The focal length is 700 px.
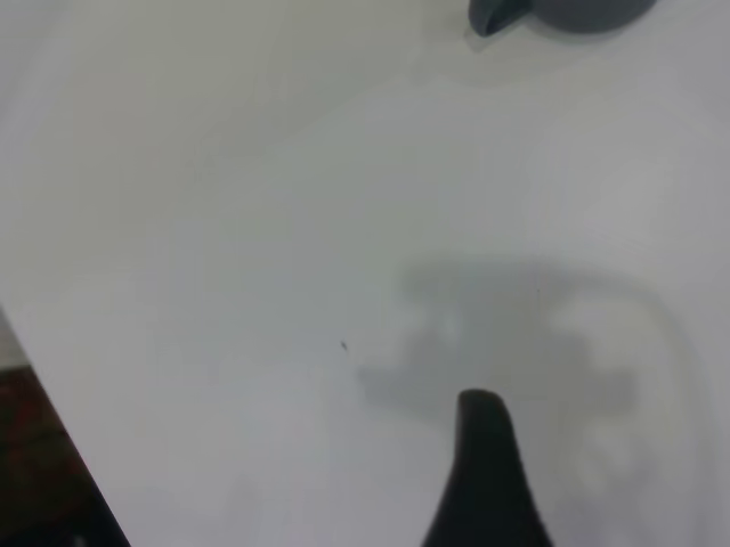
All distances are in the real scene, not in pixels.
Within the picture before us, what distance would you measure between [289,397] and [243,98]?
0.211 metres

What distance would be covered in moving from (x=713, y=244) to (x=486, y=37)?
7.41 inches

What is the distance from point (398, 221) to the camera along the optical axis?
0.462 metres

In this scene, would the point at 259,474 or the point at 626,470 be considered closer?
the point at 626,470

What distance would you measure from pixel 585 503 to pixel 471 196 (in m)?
0.203

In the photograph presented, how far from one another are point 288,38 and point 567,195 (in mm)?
217

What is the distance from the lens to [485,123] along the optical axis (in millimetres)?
449

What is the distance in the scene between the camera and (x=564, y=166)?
1.431ft

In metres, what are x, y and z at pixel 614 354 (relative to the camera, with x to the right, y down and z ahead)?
(0.147, 0.045, 0.427)

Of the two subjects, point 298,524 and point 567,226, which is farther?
point 298,524

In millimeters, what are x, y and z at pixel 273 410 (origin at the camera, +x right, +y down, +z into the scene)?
(-69, 89, 484)

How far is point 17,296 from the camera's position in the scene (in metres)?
0.535

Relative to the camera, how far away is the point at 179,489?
0.502m

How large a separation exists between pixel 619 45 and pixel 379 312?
0.733 feet

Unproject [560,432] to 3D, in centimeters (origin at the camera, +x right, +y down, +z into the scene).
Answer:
(11.6, 9.4, 43.5)

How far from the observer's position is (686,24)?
1.381 ft

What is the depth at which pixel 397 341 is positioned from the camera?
46.2 cm

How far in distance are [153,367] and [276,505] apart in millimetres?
132

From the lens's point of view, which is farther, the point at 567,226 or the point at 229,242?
the point at 229,242

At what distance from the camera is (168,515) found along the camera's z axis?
50.5 centimetres

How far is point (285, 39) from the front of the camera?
48.3 centimetres
